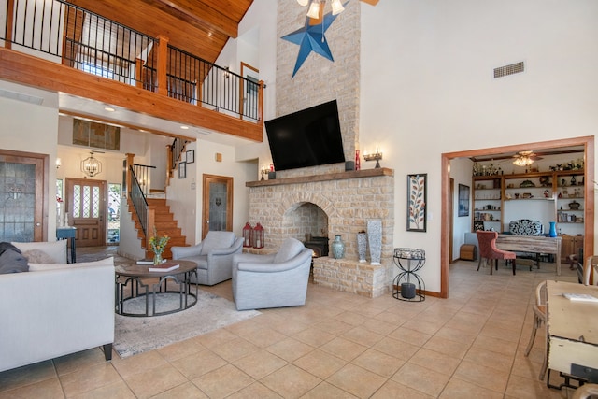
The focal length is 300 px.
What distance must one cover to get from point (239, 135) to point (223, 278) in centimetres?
319

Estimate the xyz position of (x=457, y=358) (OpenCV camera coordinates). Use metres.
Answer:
(1.46, 1.46, 2.75)

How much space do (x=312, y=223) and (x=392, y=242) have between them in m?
2.42

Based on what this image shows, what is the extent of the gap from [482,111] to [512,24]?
1154mm

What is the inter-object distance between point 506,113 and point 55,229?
24.6 feet

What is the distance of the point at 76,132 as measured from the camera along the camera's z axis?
9.22 m

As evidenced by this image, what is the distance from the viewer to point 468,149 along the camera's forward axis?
4.38 m

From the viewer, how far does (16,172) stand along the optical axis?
16.3 feet

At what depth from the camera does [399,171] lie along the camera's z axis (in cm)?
504

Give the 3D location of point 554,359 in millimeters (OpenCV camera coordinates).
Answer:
(1229, 769, 1438)

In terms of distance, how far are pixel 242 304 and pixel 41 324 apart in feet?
6.71

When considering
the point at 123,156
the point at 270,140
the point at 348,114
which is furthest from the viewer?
the point at 123,156

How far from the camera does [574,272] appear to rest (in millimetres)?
6605

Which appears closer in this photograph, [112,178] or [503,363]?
[503,363]

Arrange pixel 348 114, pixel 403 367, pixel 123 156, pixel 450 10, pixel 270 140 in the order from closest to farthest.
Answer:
pixel 403 367 < pixel 450 10 < pixel 348 114 < pixel 270 140 < pixel 123 156

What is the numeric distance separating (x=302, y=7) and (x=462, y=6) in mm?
3433

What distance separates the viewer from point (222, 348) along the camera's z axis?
114 inches

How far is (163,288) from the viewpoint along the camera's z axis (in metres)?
4.96

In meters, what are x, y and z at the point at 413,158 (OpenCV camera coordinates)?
(1.88, -0.67, 4.91)

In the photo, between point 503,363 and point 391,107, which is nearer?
point 503,363

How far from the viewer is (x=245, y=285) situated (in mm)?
3852

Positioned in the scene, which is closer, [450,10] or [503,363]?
[503,363]

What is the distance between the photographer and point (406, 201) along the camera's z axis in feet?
16.3
